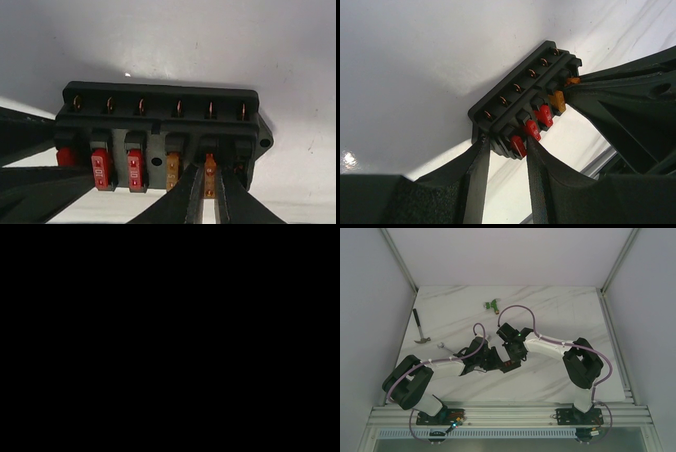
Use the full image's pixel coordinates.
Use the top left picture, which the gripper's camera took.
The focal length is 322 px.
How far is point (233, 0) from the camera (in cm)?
13.6
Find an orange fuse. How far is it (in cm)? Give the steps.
Pixel: (209, 166)
Opposite edges: (209, 198), (211, 154)
Apparent size = sqrt((211 - 209)^2 + (198 - 154)^2) = 44 px
True size: about 2.1 cm
Depth = focal length * true size / apparent size = 322 * 2.1 / 44 = 15.4 cm
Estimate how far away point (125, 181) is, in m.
0.152
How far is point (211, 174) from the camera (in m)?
0.141
